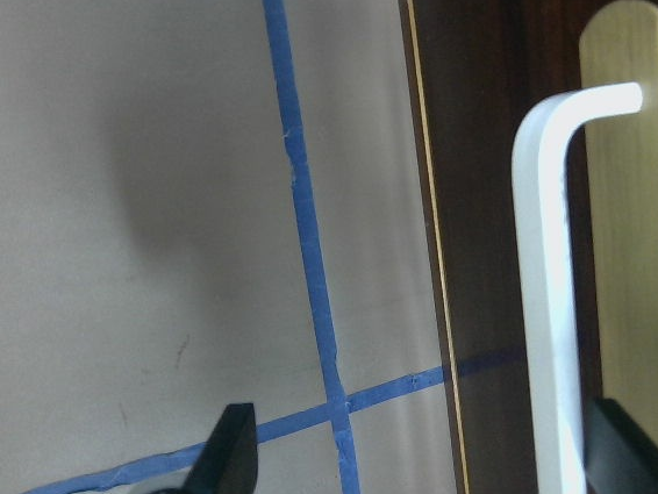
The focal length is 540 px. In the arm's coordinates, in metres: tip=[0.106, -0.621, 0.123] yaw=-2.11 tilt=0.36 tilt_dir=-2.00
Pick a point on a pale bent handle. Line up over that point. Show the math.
Pale bent handle: at (545, 323)
Going straight down, the gripper lands at: (316, 316)
Gap right in the image ≈ 0.023 m
Gap up in the image ≈ 0.032 m
Image right, in the arm's axes = (cos(yaw), sin(yaw)) = (cos(-2.11), sin(-2.11)) = (-0.513, -0.858)
Image up, in the arm's axes = (-sin(yaw), cos(yaw)) = (0.858, -0.513)
Move = gap right × image right + gap up × image up = 0.023 × (-0.513, -0.858) + 0.032 × (0.858, -0.513) = (0.016, -0.036) m
New position = tip + move = (0.106, -0.621) + (0.016, -0.036) = (0.122, -0.657) m
Length of the move = √(0.016² + (-0.036)²) = 0.039 m
Lined up before the move (within 0.02 m)? 0.039 ≥ 0.02, so no
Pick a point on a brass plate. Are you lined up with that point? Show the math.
Brass plate: at (634, 230)
Going straight down, the gripper lands at: (316, 316)
Gap right in the image ≈ 0.049 m
Gap up in the image ≈ 0.055 m
Image right, in the arm's axes = (cos(yaw), sin(yaw)) = (cos(-2.11), sin(-2.11)) = (-0.513, -0.858)
Image up, in the arm's axes = (-sin(yaw), cos(yaw)) = (0.858, -0.513)
Move = gap right × image right + gap up × image up = 0.049 × (-0.513, -0.858) + 0.055 × (0.858, -0.513) = (0.022, -0.070) m
New position = tip + move = (0.106, -0.621) + (0.022, -0.070) = (0.128, -0.691) m
Length of the move = √(0.022² + (-0.070)²) = 0.073 m
Lined up (within 0.02 m)? 0.073 ≥ 0.02, so no
